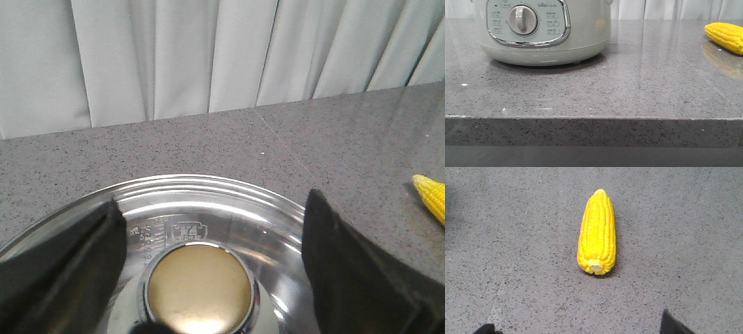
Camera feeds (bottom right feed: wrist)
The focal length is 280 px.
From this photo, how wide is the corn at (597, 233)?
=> 5.1 centimeters.
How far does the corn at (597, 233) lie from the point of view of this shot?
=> 37.6 centimeters.
